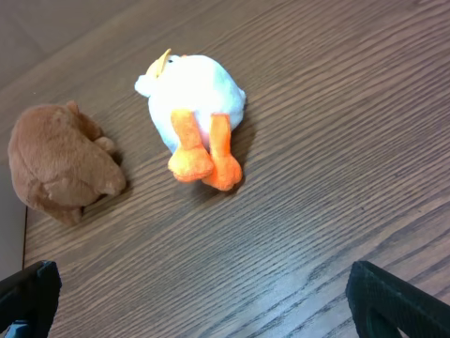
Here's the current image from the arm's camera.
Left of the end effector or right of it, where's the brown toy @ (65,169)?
left
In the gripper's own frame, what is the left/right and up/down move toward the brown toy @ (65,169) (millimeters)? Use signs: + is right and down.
(-108, 31)
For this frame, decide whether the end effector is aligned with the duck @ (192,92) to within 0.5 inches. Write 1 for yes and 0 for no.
0
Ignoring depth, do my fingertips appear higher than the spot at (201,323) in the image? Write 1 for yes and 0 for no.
1
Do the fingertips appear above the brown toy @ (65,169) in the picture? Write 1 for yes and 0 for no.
0
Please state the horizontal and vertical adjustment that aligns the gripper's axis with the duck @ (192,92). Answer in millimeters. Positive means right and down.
(-6, -28)
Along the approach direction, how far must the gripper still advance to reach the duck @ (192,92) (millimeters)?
158
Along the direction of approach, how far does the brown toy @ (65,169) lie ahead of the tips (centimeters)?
14.7
